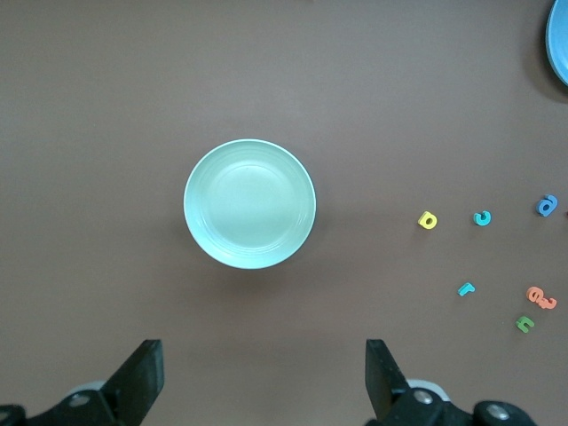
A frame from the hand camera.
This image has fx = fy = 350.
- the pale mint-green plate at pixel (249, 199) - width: 196 mm
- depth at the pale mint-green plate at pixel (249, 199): 534 mm
